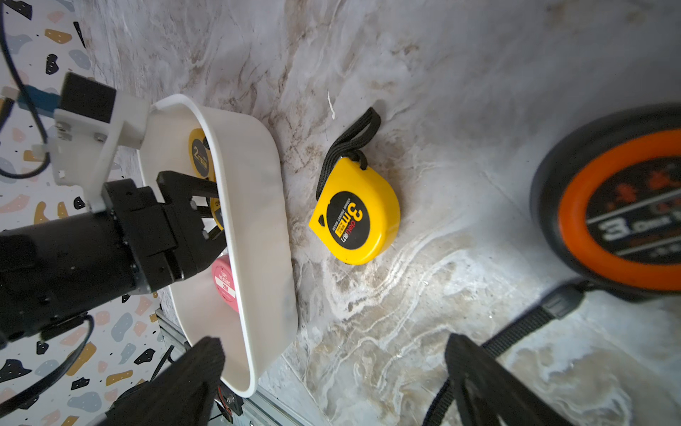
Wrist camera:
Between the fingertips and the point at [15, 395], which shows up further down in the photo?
The point at [15, 395]

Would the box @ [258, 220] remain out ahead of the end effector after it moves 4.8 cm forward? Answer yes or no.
Yes

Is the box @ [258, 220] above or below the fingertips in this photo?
Above

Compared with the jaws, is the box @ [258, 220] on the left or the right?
left

